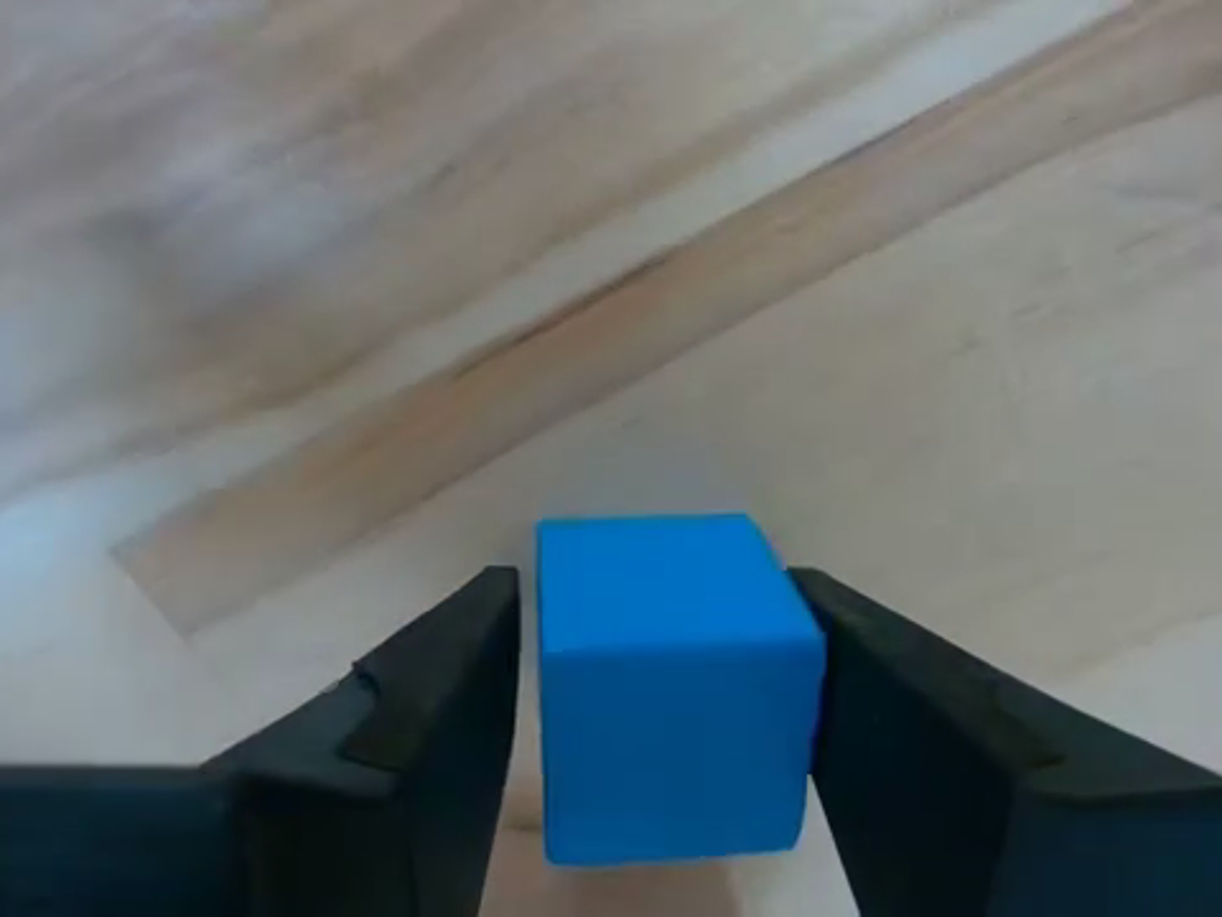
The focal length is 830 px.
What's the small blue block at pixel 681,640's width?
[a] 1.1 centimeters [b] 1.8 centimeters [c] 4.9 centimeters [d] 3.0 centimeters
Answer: [d] 3.0 centimeters
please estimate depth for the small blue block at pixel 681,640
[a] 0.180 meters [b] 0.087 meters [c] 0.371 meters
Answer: [b] 0.087 meters
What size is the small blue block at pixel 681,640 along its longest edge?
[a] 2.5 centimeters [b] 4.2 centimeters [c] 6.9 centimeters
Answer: [b] 4.2 centimeters
